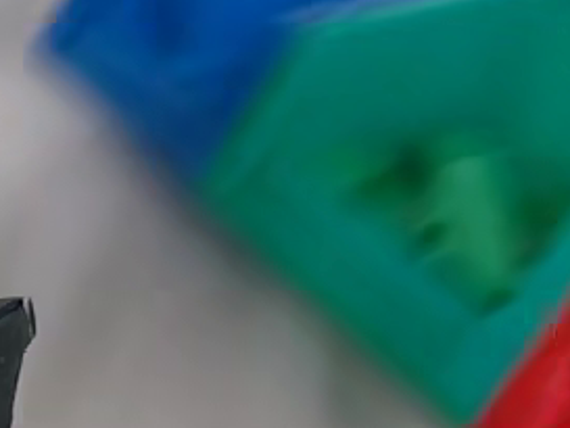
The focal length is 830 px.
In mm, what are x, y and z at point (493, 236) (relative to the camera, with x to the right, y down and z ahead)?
(61, 7, 243)

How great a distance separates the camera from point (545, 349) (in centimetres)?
19.9

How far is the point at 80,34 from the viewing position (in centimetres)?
32.3

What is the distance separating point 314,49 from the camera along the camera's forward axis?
259 millimetres

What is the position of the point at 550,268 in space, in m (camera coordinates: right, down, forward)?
(0.065, 0.014, 0.204)

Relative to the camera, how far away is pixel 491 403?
206mm

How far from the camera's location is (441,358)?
21.8 centimetres

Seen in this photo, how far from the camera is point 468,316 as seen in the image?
8.44 inches

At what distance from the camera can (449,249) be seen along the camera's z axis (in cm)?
24.3

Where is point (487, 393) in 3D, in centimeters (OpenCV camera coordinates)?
(5.1, 4.5, 20.6)

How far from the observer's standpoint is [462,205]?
255 millimetres

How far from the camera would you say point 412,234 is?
0.830ft
